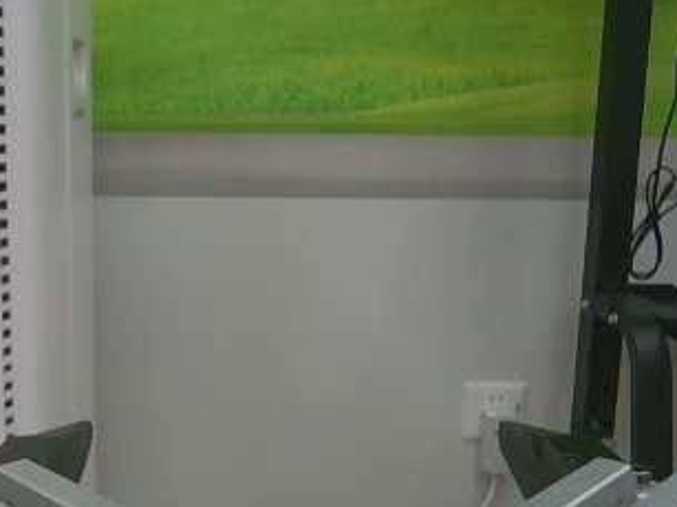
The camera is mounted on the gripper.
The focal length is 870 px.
Q1. Estimate the distance between the camera and pixel (87, 349).
[a] 150.0 centimetres [b] 84.8 centimetres [c] 47.9 centimetres [d] 265.5 centimetres
A1. b

Q2. Say the depth of pixel (532, 382).
[a] 28.3 centimetres [b] 13.5 centimetres [c] 59.2 centimetres [d] 123.8 centimetres
A2. d

Q3. Distance of pixel (647, 195) from the lens?
[a] 112.6 centimetres [b] 190.3 centimetres [c] 66.6 centimetres [d] 39.4 centimetres
A3. a

Q4. Distance of pixel (581, 91) from the lens?
[a] 117.0 centimetres [b] 15.5 centimetres [c] 30.4 centimetres [d] 59.6 centimetres
A4. a

Q5. What distance is pixel (162, 146) from the camera at?
[a] 111.8 centimetres [b] 214.2 centimetres
A5. a

Q6. Need depth of pixel (303, 342) from the camera.
[a] 119.0 centimetres [b] 245.2 centimetres
A6. a

